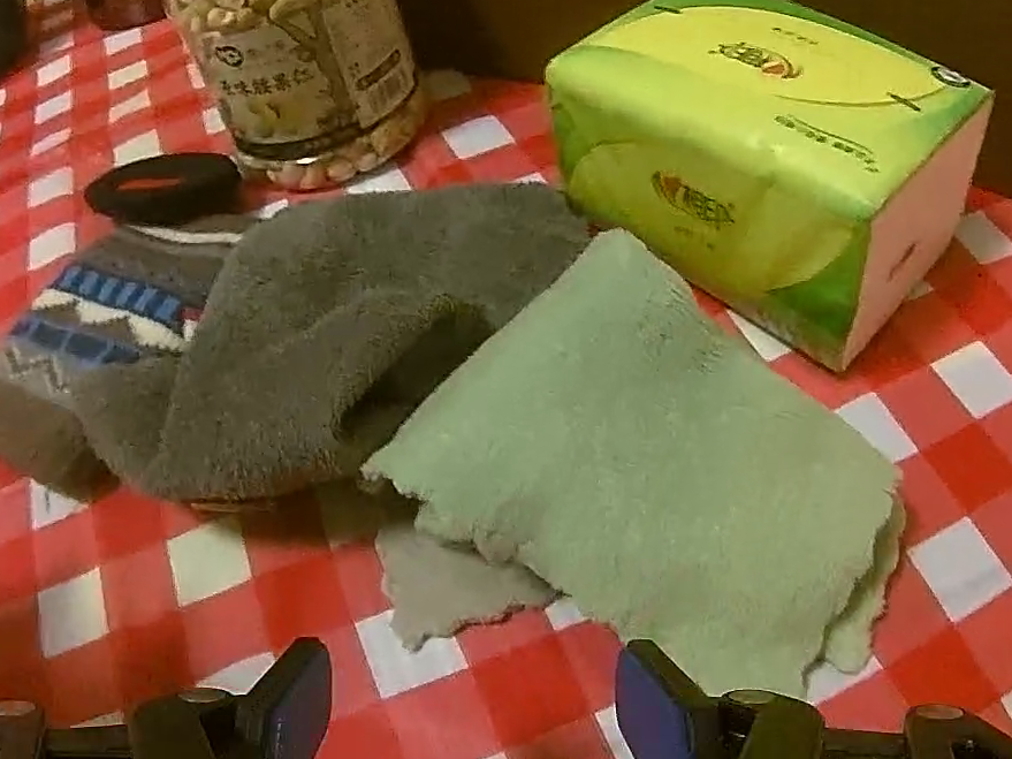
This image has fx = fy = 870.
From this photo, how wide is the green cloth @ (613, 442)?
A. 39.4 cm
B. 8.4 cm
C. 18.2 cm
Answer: B
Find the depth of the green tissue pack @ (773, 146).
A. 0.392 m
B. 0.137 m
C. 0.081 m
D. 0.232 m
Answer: D
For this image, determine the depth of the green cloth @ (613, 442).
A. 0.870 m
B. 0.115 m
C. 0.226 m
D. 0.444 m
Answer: C
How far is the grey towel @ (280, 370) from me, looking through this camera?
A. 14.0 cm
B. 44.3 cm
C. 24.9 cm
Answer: C
